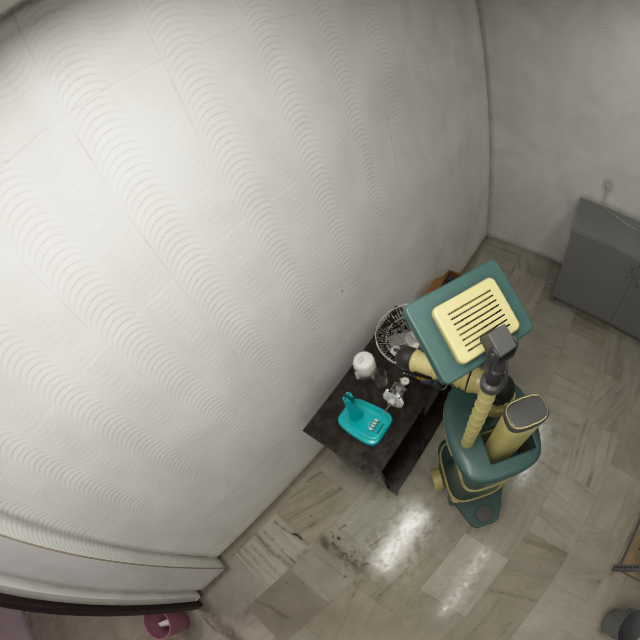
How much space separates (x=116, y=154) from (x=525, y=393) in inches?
104.06

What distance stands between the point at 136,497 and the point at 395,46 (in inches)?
94.36

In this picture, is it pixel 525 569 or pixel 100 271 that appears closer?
pixel 100 271

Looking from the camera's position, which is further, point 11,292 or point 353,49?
point 353,49

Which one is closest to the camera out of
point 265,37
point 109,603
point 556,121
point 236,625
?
point 265,37

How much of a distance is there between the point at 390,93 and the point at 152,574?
277.9 centimetres

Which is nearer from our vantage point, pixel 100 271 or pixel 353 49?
pixel 100 271

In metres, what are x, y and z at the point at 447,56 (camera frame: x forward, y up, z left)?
(1.429, 1.615, -0.782)

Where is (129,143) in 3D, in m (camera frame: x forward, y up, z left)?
(0.667, 0.464, 0.501)

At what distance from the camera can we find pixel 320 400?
1.920 meters

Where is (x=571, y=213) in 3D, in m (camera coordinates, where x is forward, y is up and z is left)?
(2.177, 0.944, -2.229)

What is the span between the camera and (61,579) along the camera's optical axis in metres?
0.791

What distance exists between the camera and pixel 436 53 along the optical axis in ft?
4.429

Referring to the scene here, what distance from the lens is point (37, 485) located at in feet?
2.485

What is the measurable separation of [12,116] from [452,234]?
2.678m

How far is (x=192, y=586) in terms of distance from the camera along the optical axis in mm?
1590

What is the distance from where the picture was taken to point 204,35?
25.07 inches

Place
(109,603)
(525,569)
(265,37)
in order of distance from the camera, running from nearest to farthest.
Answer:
(265,37) → (109,603) → (525,569)

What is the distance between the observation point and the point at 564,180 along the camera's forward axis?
79.79 inches

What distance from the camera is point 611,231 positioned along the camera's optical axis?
1695 millimetres

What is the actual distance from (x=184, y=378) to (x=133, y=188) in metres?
0.696

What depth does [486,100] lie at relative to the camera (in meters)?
2.007

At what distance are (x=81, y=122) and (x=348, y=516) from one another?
236.3 cm
